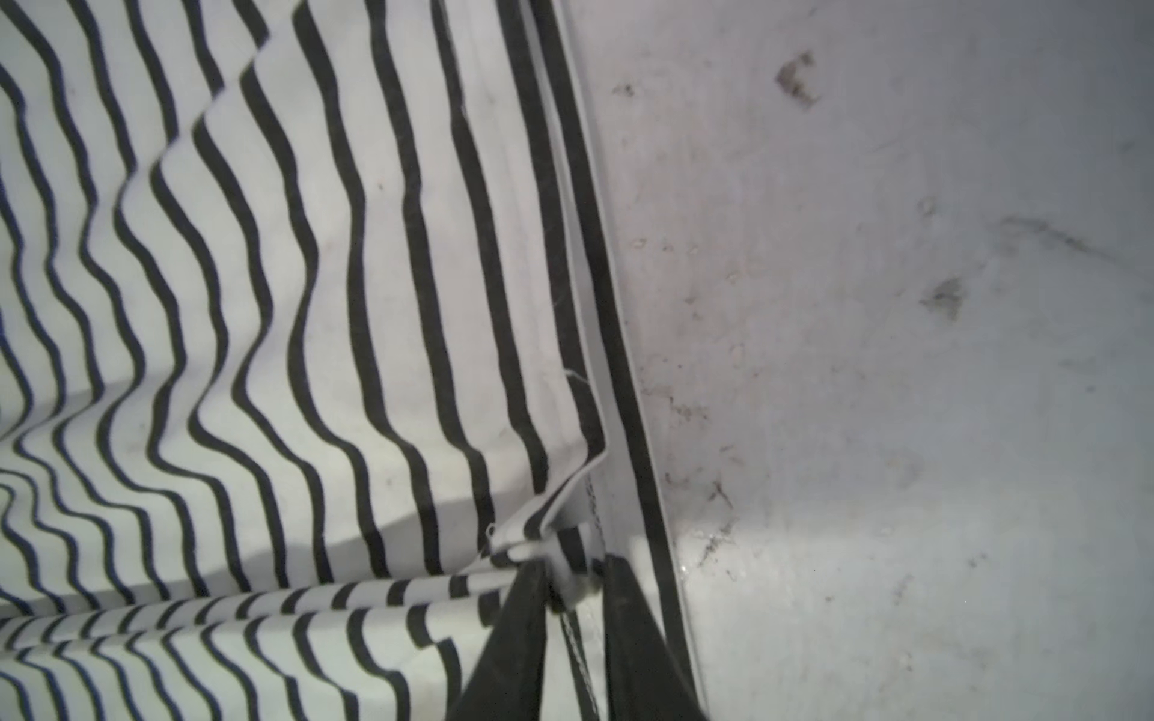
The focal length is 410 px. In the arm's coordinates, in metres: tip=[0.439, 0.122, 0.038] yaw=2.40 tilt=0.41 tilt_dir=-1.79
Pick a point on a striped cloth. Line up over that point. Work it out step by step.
Striped cloth: at (314, 343)
Spot straight below the gripper: (568, 577)
Error right in the image ≈ -0.076 m
Error up in the image ≈ 0.049 m
Image right, in the arm's axes = (cos(yaw), sin(yaw)) = (cos(2.40), sin(2.40)) = (-0.737, 0.675)
Image up, in the arm's axes = (-sin(yaw), cos(yaw)) = (-0.675, -0.737)
Move = error right × image right + error up × image up = -0.076 × (-0.737, 0.675) + 0.049 × (-0.675, -0.737) = (0.023, -0.087) m
Goal = tip + move = (0.439, 0.122) + (0.023, -0.087) = (0.462, 0.035) m
Distance to move = √(0.023² + (-0.087)²) = 0.090 m
Lined up before the move (within 0.02 m)? 0.090 ≥ 0.02, so no
